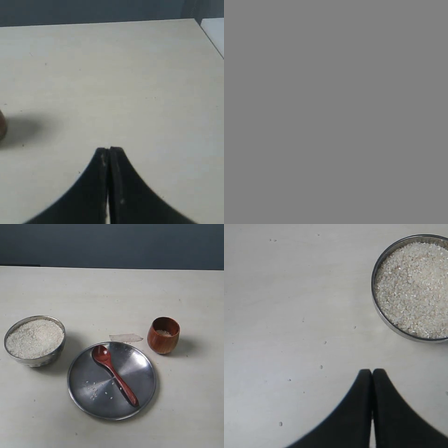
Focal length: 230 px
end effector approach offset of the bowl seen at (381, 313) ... 147 millimetres
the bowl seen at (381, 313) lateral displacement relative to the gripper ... right 12 millimetres
